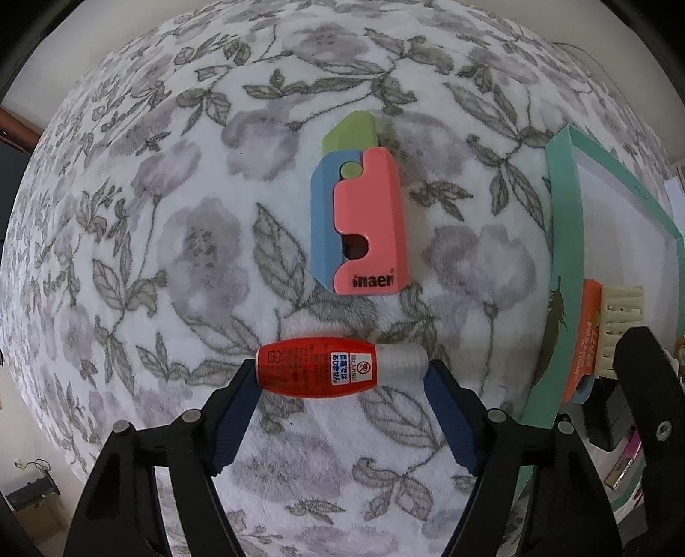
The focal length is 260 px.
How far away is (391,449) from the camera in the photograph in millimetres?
104

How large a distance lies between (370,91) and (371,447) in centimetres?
18.3

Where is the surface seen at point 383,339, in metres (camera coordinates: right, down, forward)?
(0.018, 0.018, 0.108)

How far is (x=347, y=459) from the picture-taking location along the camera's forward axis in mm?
106

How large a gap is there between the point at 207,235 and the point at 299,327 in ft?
0.213

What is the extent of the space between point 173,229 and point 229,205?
36 mm

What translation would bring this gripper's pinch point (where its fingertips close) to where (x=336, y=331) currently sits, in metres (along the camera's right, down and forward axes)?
(-0.002, -0.019, -0.020)

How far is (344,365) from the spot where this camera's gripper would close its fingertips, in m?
0.031

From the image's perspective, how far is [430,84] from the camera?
11.1 cm

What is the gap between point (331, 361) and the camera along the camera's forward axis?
0.100 m

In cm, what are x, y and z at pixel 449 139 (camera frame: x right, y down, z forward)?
(5.4, -7.8, 10.8)

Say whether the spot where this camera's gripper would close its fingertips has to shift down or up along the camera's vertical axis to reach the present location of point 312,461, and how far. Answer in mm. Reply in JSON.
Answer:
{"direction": "down", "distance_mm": 45}

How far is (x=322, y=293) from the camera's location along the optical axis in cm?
11.2

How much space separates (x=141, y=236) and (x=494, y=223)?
0.618 ft

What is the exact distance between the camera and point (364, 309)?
10.9cm

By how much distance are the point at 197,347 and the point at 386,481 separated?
0.373 ft

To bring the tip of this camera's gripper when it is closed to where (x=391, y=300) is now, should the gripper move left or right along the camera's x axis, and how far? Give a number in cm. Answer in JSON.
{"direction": "right", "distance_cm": 2.1}

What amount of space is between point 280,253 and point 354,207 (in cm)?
3.9

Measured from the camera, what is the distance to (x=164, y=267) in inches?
4.60

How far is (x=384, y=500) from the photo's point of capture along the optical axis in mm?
103

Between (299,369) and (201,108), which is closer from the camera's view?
(299,369)

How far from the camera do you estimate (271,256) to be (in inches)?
4.47

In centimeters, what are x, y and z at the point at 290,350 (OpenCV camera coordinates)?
(-2.0, 2.2, 10.3)
